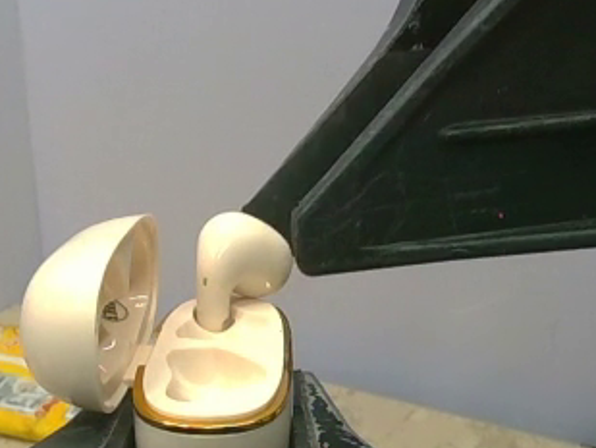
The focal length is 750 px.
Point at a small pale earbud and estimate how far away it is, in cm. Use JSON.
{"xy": [243, 259], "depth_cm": 13.5}
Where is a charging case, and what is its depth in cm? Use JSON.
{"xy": [215, 398], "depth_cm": 10.7}
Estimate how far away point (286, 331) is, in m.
0.13
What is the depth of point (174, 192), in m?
0.83
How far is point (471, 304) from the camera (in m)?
0.71
